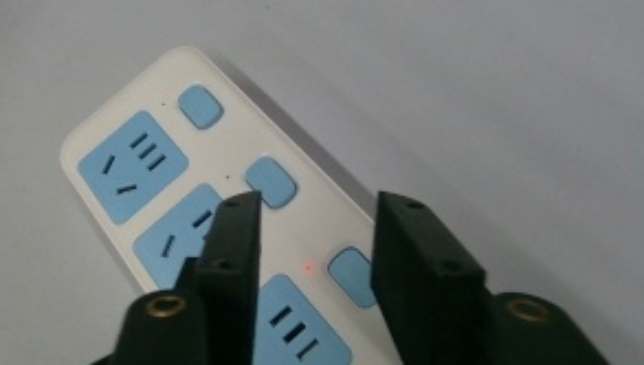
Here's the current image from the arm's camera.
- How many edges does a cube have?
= Twelve
- checking depth order, the power strip at x=168, y=194 or the surface at x=445, y=293 nearer the camera?
= surface at x=445, y=293
- dist the power strip at x=168, y=194 to the small red light at x=308, y=267, in cm? Number only.
= 5.6
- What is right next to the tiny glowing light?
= A rounded button
- Along the viewing direction, how far away is the small red light at x=308, y=267, in cm? Number only.
= 14.7
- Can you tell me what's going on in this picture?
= A two-fingered black gripper is held over a white power strip with blue sockets and buttons, lying on a plain grey surface.
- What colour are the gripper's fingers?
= Black
